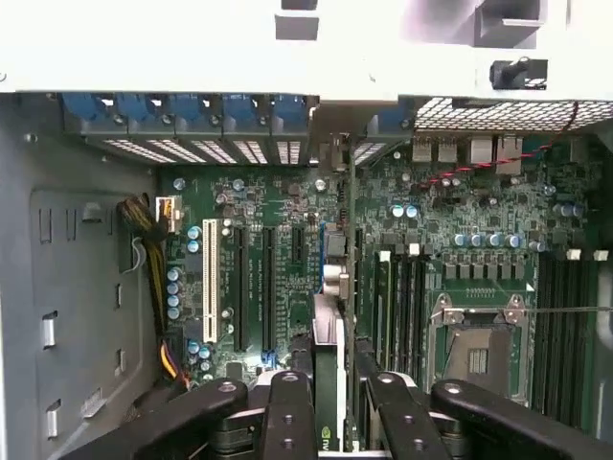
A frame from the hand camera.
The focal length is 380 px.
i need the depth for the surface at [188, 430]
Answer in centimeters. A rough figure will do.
~9 centimeters

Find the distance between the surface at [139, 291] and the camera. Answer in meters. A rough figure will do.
~0.24 meters

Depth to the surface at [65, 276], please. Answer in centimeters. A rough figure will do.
~16 centimeters

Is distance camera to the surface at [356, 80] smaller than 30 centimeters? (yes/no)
yes

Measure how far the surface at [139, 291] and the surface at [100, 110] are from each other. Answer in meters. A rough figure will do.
~0.13 meters

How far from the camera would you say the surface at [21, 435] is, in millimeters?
~139 millimeters

